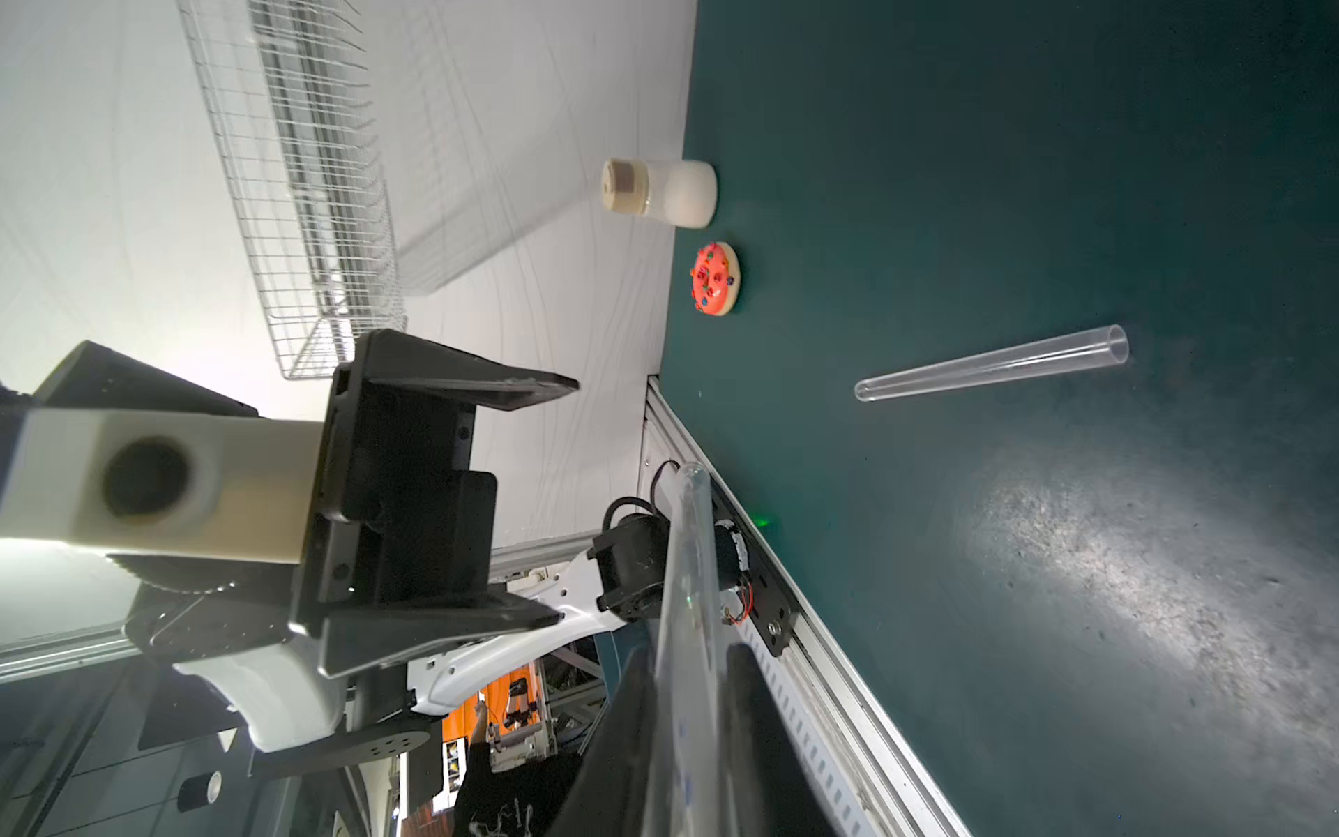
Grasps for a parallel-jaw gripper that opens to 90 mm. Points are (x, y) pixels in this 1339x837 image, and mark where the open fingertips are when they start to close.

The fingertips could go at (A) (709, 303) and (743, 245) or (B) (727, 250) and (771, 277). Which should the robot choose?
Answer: A

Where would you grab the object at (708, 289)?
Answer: [[725, 238], [732, 323]]

